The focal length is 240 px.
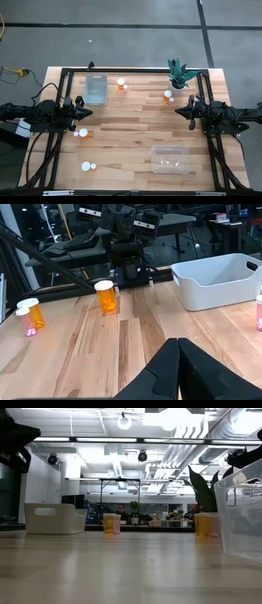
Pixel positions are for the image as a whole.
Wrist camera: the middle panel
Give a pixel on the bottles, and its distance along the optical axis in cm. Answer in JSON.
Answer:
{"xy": [107, 294], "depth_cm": 58.5}

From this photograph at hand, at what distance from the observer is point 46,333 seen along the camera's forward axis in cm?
55.1

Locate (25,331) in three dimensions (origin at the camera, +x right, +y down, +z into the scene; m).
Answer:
(-0.233, 0.065, 0.558)

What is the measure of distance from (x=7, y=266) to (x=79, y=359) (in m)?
0.437

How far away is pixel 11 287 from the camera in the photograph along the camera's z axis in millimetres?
744

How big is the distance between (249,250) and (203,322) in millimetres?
3491

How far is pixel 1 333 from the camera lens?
0.601m

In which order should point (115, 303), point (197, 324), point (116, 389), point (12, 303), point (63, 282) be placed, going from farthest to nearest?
point (63, 282) > point (12, 303) > point (115, 303) > point (197, 324) > point (116, 389)

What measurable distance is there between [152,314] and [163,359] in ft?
1.535

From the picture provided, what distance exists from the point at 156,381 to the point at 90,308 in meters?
0.598

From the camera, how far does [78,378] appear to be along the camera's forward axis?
0.382 metres

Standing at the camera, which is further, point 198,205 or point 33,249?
point 198,205

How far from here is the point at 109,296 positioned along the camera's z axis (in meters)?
0.590

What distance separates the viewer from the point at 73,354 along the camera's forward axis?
1.477 ft

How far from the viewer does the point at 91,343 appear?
47.5 centimetres

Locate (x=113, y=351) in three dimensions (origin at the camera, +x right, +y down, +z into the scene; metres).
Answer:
(-0.031, 0.089, 0.438)

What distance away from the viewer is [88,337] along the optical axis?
0.500 metres

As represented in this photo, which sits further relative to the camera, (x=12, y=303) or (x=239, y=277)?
(x=12, y=303)
